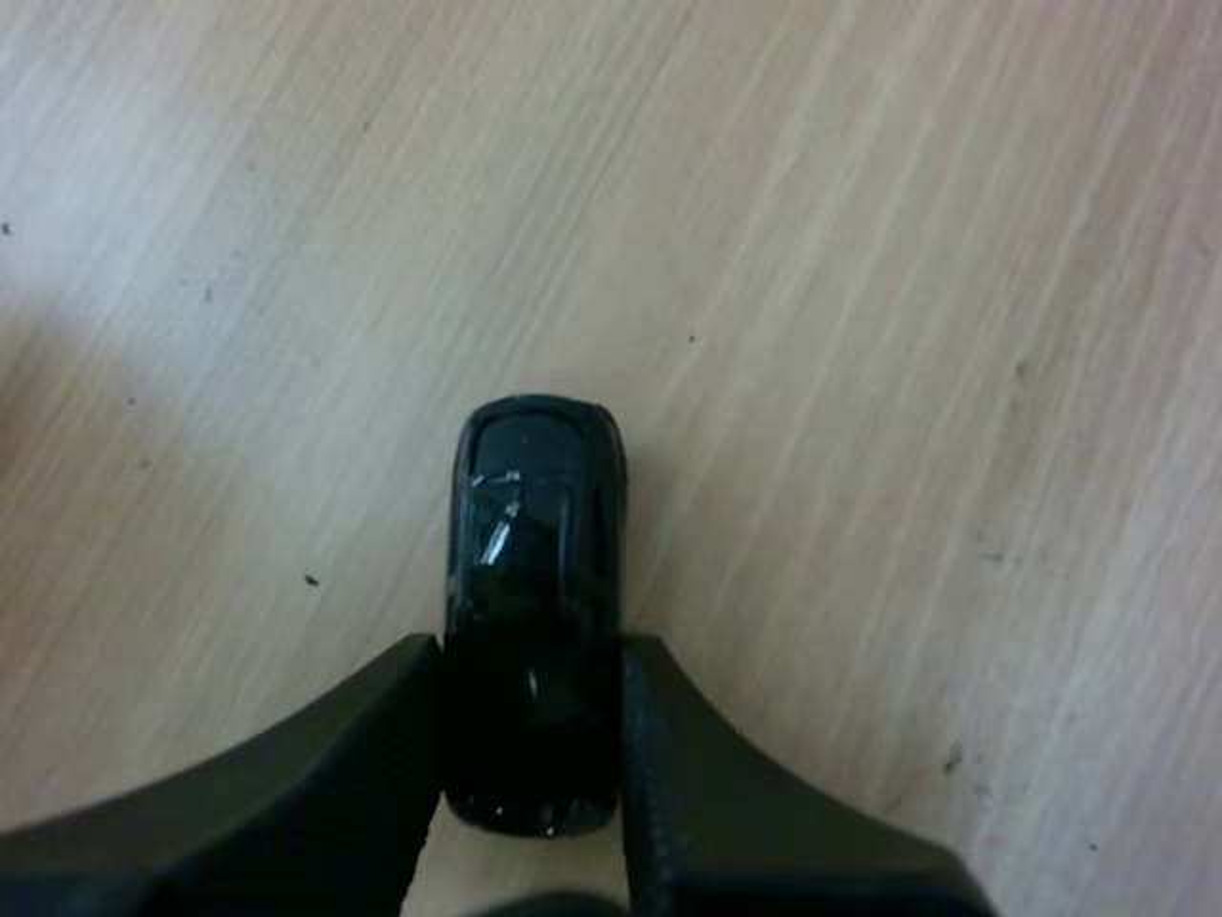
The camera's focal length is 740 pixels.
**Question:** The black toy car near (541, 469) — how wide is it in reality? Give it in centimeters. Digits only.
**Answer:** 2.6

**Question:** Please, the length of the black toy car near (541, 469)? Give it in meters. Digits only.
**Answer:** 0.065

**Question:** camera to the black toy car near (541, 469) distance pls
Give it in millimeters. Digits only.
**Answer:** 110

